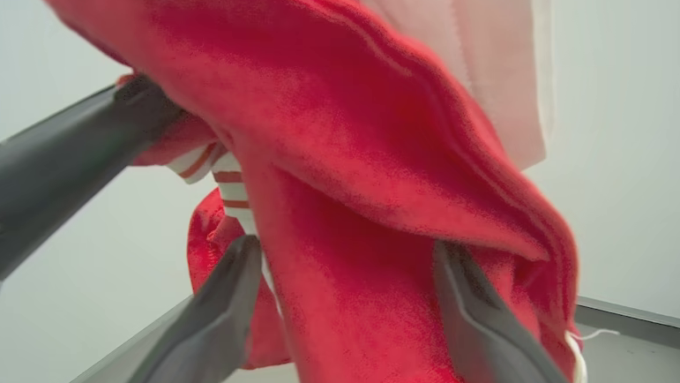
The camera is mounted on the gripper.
straight-line distance the point at (67, 251) to the point at (295, 105) (centimeters): 78
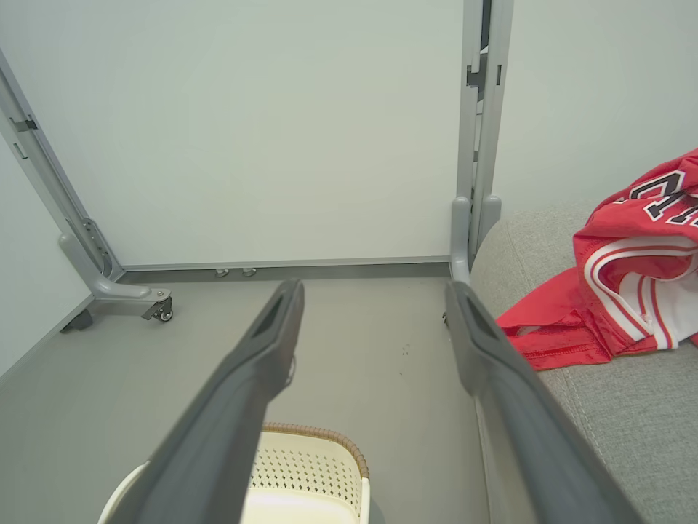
straight-line distance the point at (544, 322) to the point at (167, 122) (centimeters): 87
